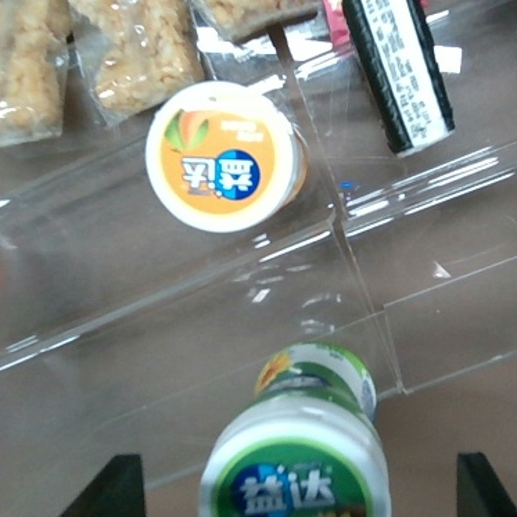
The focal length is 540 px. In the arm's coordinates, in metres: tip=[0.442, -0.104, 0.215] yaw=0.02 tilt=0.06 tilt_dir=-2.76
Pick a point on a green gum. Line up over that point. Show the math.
Green gum: at (294, 485)
Where the gripper would land: (305, 458)
Offset right in the image ≈ -0.002 m
Offset up in the image ≈ -0.004 m
Image right, in the arm's axes = (cos(yaw), sin(yaw)) = (cos(0.02), sin(0.02)) = (1.000, 0.020)
Image up, in the arm's axes = (-sin(yaw), cos(yaw)) = (-0.020, 1.000)
Move = offset right * image right + offset up * image up = -0.002 * (1.000, 0.020) + (-0.004) * (-0.020, 1.000) = (-0.002, -0.004) m
Goal = tip + move = (0.442, -0.104) + (-0.002, -0.004) = (0.440, -0.108) m
Distance to move = sqrt((-0.002)^2 + (-0.004)^2) = 0.004 m
Lined up to begin with (within 0.02 m)? 0.004 < 0.02, so yes
